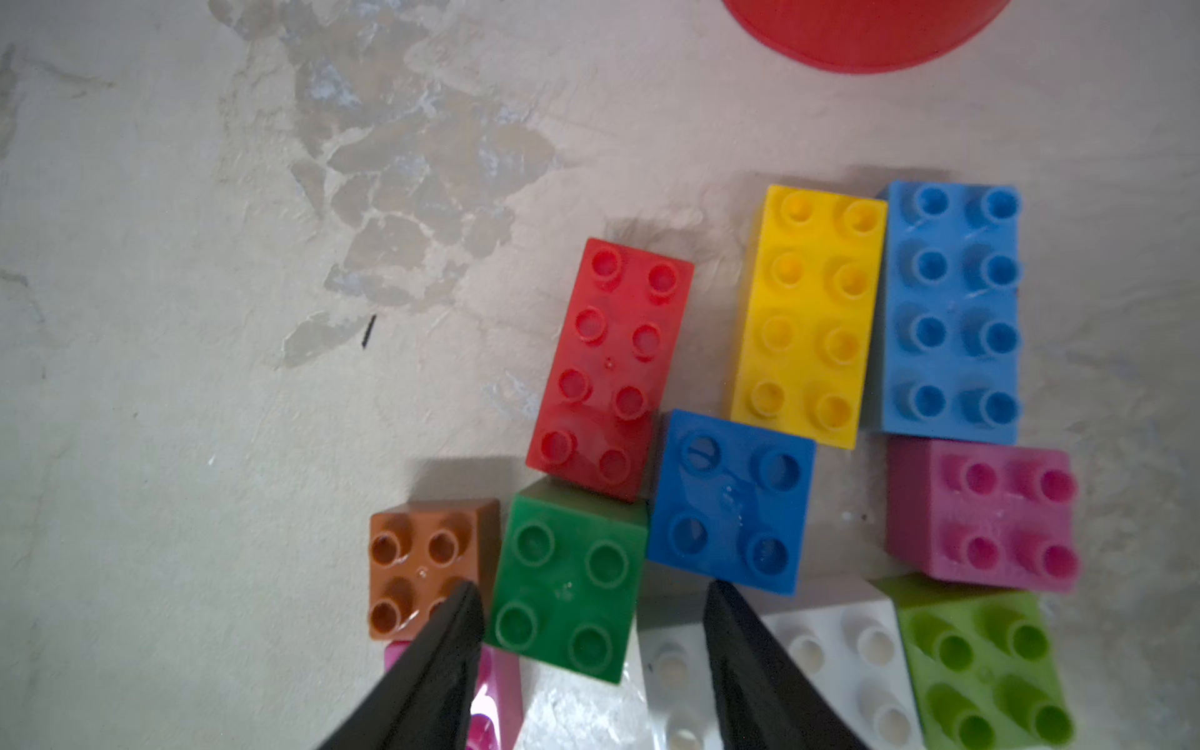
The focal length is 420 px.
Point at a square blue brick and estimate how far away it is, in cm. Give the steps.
Pixel: (730, 500)
Edge pixels: (653, 486), (805, 518)
Span in pixels = sqrt((805 - 653)^2 + (518 - 486)^2) = 155 px
Physical span: about 3.3 cm
Distance = focal length * physical span / span in pixels = 420 * 3.3 / 155 = 8.9 cm
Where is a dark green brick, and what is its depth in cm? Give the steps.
Pixel: (567, 579)
Edge pixels: (500, 564), (638, 592)
Span in pixels = sqrt((638 - 500)^2 + (592 - 564)^2) = 141 px
Physical span: about 3.1 cm
Distance = focal length * physical span / span in pixels = 420 * 3.1 / 141 = 9.2 cm
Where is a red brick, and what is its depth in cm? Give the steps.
Pixel: (610, 370)
Edge pixels: (554, 355), (665, 383)
Span in pixels = sqrt((665 - 554)^2 + (383 - 355)^2) = 114 px
Physical span: about 3.2 cm
Distance = focal length * physical span / span in pixels = 420 * 3.2 / 114 = 11.8 cm
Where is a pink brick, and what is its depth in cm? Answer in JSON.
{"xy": [504, 688], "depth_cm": 11.7}
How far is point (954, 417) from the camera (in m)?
0.107
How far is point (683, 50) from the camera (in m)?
0.146
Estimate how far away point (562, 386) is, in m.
0.119
